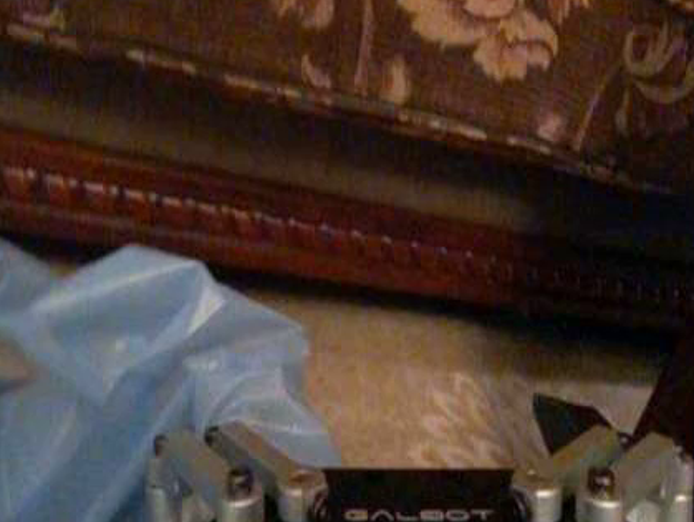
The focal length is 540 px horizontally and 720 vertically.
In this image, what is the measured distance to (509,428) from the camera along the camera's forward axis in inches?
28.51

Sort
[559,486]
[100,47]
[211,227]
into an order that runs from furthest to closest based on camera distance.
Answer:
[211,227] → [100,47] → [559,486]

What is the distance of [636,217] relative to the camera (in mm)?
790

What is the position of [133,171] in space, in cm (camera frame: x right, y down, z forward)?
(-23.7, -7.5, 60.6)

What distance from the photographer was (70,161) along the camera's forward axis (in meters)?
0.588

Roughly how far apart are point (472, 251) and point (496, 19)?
272 millimetres

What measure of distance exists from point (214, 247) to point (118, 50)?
0.219 meters

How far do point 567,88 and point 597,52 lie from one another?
46mm

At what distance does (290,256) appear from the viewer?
67.6 cm

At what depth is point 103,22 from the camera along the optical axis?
0.461m

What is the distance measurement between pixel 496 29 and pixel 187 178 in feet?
1.186

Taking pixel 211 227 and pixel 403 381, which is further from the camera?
pixel 403 381

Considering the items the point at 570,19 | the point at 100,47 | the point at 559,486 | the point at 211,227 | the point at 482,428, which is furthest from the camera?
the point at 482,428

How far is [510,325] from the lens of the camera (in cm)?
90.3

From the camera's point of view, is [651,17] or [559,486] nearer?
[559,486]

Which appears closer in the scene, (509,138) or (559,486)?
(559,486)

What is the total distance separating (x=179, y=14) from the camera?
46.7 cm

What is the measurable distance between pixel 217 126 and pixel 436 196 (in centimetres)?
28.4

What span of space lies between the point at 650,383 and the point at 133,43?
87.3cm

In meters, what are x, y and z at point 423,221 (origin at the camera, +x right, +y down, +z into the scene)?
(0.102, -0.040, 0.712)

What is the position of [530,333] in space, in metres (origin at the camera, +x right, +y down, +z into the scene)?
(0.313, 0.093, 0.905)

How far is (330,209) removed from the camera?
673 mm

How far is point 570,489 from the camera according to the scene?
13.0 cm
